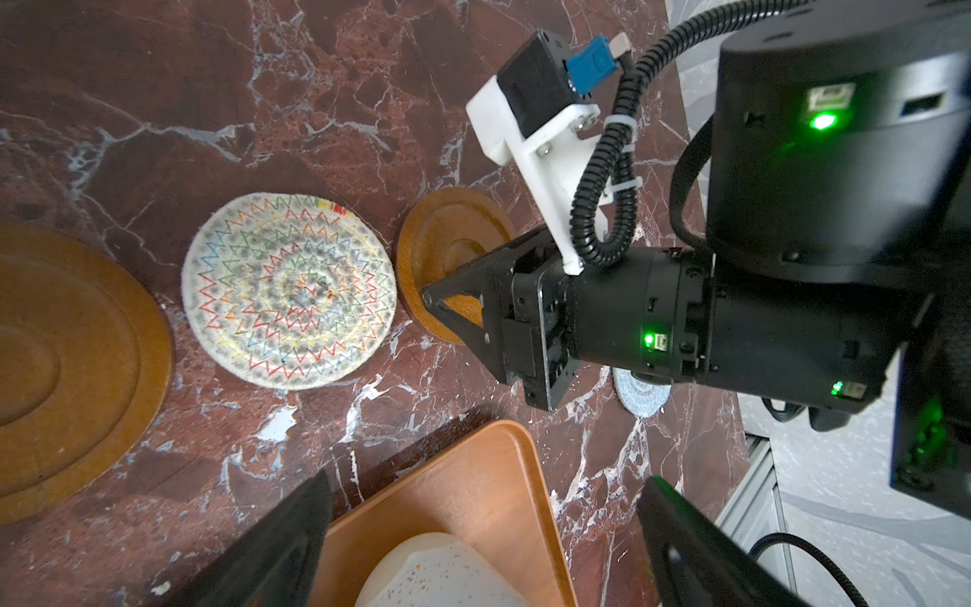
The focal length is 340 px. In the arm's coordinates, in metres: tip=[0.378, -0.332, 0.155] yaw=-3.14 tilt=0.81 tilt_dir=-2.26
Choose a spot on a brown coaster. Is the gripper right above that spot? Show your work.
Brown coaster: pixel (456, 224)
Going straight down, the gripper lands at: (352, 415)
Error right in the image ≈ 0.066 m
Error up in the image ≈ 0.124 m
Image right, in the arm's axes = (cos(yaw), sin(yaw)) = (cos(-3.14), sin(-3.14)) = (-1.000, -0.002)
Image up, in the arm's axes = (-sin(yaw), cos(yaw)) = (0.002, -1.000)
Move = error right * image right + error up * image up = 0.066 * (-1.000, -0.002) + 0.124 * (0.002, -1.000) = (-0.066, -0.124) m
Goal = tip + move = (0.378, -0.332) + (-0.066, -0.124) = (0.312, -0.456) m
Distance to move = sqrt((-0.066)^2 + (-0.124)^2) = 0.140 m
Lined up (within 0.02 m)? 0.140 >= 0.02, so no
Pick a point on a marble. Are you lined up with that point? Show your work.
Marble: pixel (170, 106)
Going straight down, the gripper lands at: (352, 415)
Error right in the image ≈ -0.096 m
Error up in the image ≈ 0.153 m
Image right, in the arm's axes = (cos(yaw), sin(yaw)) = (cos(-3.14), sin(-3.14)) = (-1.000, -0.002)
Image up, in the arm's axes = (-sin(yaw), cos(yaw)) = (0.002, -1.000)
Move = error right * image right + error up * image up = -0.096 * (-1.000, -0.002) + 0.153 * (0.002, -1.000) = (0.096, -0.153) m
Goal = tip + move = (0.378, -0.332) + (0.096, -0.153) = (0.474, -0.485) m
Distance to move = sqrt(0.096^2 + (-0.153)^2) = 0.181 m
Lined up (within 0.02 m)? 0.181 >= 0.02, so no
